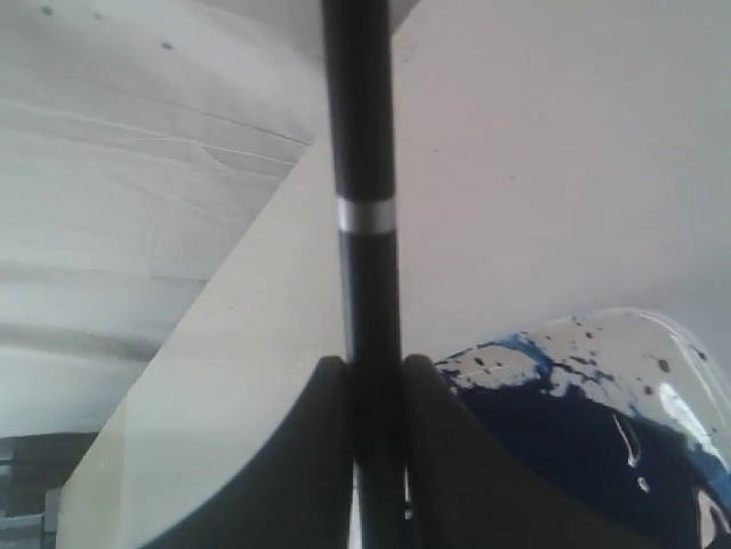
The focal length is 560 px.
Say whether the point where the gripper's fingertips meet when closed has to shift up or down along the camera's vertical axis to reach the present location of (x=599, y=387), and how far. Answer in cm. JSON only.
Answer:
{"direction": "down", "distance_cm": 2.4}

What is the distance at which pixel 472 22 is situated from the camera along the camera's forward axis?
36.2 centimetres

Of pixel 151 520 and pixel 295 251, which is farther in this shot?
pixel 151 520

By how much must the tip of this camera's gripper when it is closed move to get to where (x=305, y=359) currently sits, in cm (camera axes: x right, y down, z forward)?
(-5.4, 6.3, 37.9)

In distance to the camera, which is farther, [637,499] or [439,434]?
[637,499]

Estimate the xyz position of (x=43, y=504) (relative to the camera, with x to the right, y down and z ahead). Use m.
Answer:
(-1.814, 1.438, 3.214)

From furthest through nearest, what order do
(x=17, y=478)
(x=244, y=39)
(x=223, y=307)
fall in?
(x=17, y=478) → (x=223, y=307) → (x=244, y=39)

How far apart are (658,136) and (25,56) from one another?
1.850ft

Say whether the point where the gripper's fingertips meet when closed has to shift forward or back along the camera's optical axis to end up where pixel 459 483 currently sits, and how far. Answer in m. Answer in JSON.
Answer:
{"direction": "back", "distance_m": 0.049}

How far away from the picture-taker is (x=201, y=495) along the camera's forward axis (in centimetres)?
70.8

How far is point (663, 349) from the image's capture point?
0.684ft

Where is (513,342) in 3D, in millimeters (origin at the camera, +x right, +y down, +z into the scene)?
(70, 43, 267)

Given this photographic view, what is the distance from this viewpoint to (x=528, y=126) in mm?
305

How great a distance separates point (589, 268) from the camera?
0.844 feet

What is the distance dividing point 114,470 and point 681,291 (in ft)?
4.529

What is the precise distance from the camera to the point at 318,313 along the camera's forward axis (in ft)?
1.605

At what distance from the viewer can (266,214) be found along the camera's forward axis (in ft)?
2.099

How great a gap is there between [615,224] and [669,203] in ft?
0.082

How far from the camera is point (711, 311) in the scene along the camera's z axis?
211 mm

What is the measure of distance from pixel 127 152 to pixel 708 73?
24.96 inches

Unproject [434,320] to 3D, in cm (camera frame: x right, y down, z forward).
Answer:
(4.3, 4.3, 34.9)

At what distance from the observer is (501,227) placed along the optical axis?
31.0 cm

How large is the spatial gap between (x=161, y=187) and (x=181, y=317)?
0.499 metres

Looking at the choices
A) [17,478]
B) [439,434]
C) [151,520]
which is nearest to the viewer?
[439,434]

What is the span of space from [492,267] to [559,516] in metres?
0.254

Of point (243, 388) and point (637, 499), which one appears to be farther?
point (243, 388)

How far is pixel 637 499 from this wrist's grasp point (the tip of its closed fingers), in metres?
0.155
